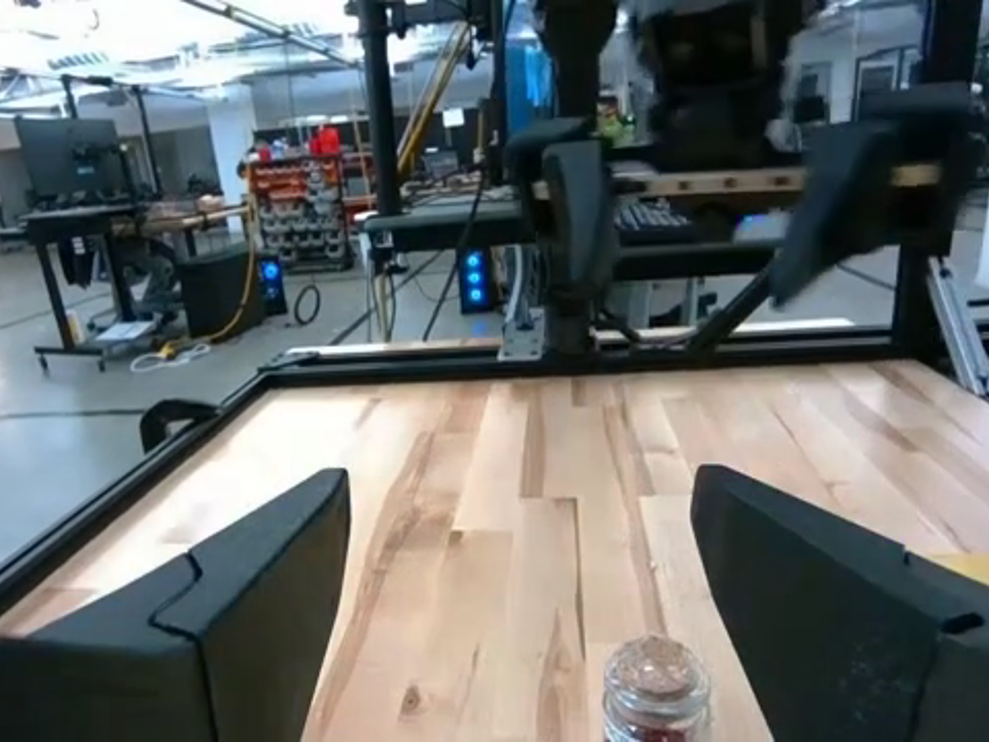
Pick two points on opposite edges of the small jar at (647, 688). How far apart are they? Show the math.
Actual size ≈ 3.9 cm
Edges: (604, 688), (709, 688)
Apparent size = 709 − 604 = 105 px
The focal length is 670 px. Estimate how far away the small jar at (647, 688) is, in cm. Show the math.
Distance = focal length × actual size / apparent size = 670 × 3.9 / 105 = 24.9 cm
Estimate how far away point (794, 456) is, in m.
0.525
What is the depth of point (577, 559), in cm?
42.1
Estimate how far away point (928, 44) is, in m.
0.620
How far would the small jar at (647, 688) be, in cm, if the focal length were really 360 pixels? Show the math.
Distance = focal length × actual size / apparent size = 360 × 3.9 / 105 = 13.4 cm
